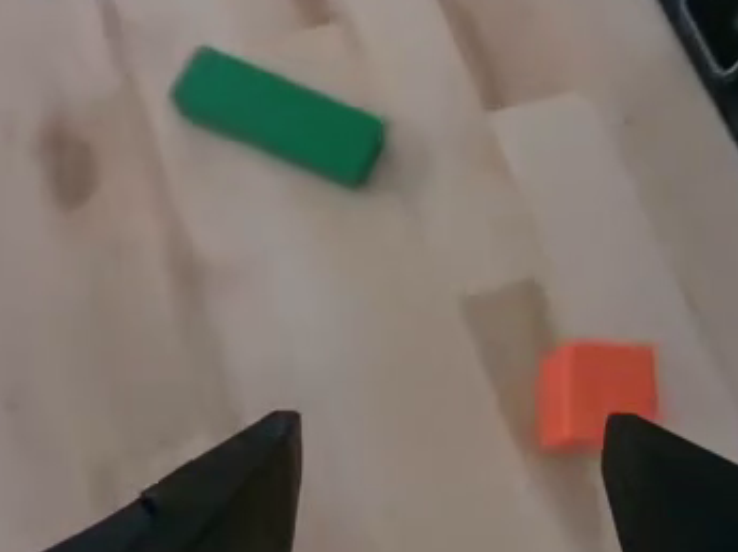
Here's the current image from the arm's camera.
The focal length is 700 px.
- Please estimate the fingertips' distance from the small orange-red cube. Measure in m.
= 0.114
